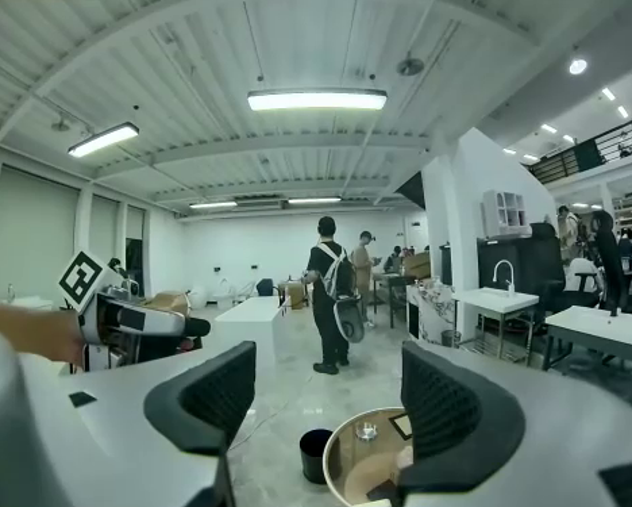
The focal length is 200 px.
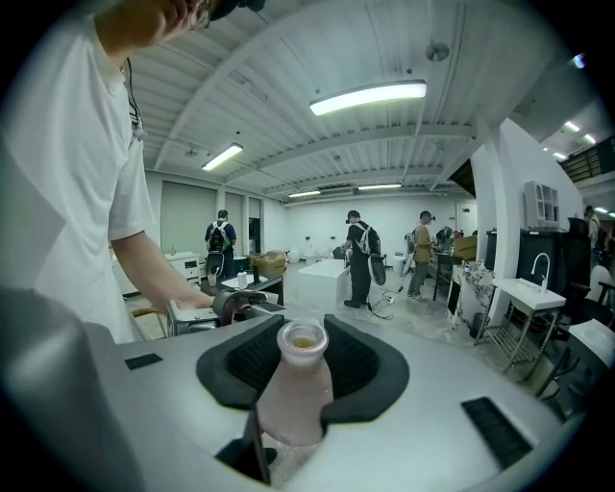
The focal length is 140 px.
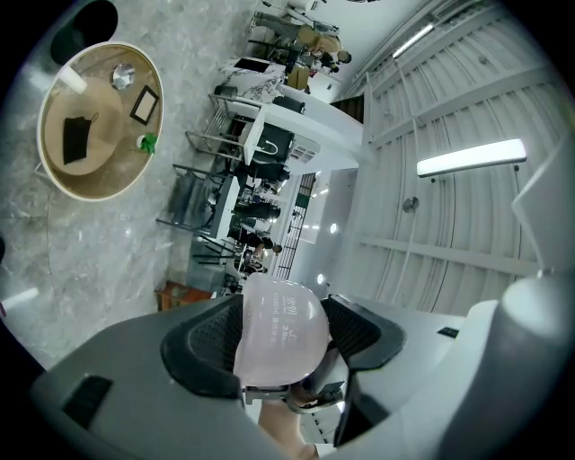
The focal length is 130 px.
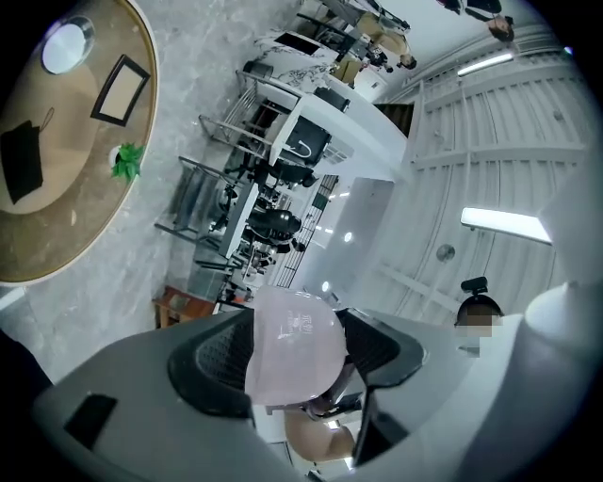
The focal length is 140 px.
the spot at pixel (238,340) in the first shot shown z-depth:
2.32 m.
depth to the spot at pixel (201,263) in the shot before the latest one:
2.20 m.
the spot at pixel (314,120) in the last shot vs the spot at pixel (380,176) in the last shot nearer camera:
The spot at pixel (314,120) in the last shot.
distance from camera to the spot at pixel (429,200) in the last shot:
1.74 m.
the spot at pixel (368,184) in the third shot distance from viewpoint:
2.23 m.
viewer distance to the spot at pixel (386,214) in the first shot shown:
5.12 m.
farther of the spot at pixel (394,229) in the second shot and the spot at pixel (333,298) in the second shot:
The spot at pixel (394,229) in the second shot.
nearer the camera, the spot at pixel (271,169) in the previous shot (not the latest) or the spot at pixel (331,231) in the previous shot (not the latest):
The spot at pixel (271,169) in the previous shot (not the latest).
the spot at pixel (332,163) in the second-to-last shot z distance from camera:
4.19 m.
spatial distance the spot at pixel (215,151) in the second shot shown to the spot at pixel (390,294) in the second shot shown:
4.62 m.
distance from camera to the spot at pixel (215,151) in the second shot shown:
2.35 m.
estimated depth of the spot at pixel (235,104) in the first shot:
1.85 m.
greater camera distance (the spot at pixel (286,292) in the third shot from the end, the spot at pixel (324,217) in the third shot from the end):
The spot at pixel (324,217) in the third shot from the end.
